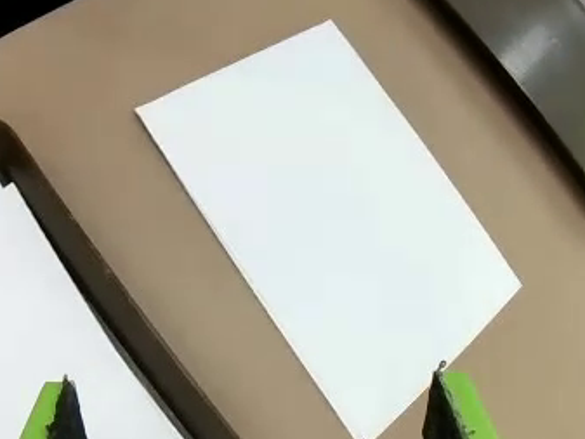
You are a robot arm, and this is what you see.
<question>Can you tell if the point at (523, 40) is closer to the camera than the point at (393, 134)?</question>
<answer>nope</answer>
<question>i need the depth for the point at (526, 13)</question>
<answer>The depth is 26.6 inches.</answer>
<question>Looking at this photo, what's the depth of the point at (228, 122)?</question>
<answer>18.7 inches.</answer>
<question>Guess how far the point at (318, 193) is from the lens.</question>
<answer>It's about 19.2 inches away.</answer>
